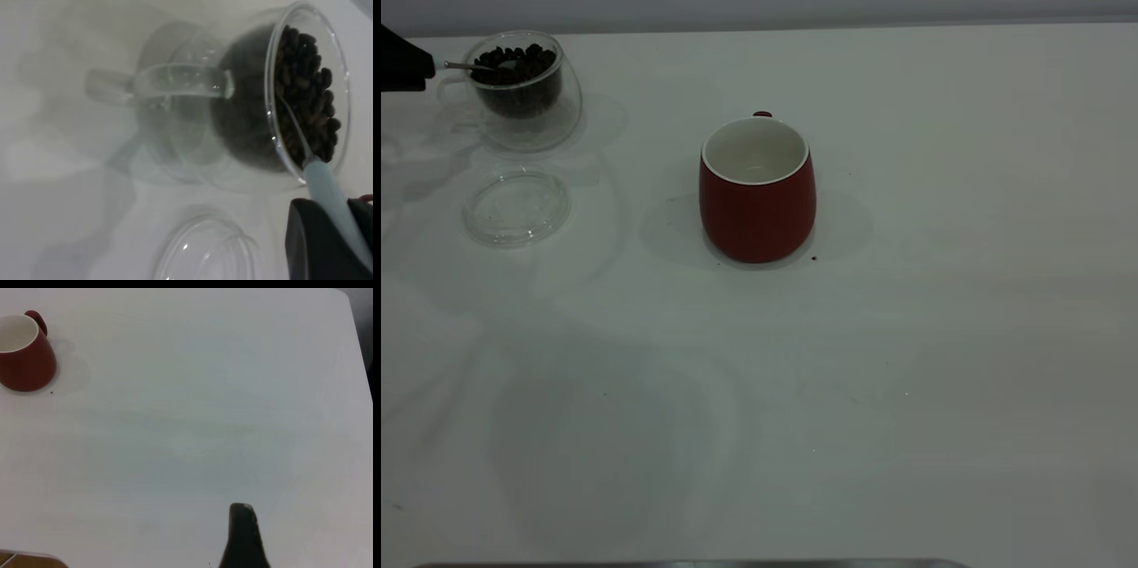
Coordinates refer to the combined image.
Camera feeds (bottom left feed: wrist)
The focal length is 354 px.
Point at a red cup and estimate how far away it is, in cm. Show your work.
Pixel: (26, 364)
Edges: (28, 310), (28, 391)
Size in the image = 391 - 310 = 81 px
Real size ≈ 12.4 cm
Depth = focal length × real size / size in the image = 354 × 12.4 / 81 = 54.2 cm
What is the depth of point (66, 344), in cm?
61.5
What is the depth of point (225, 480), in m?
0.499
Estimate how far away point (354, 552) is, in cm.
45.6
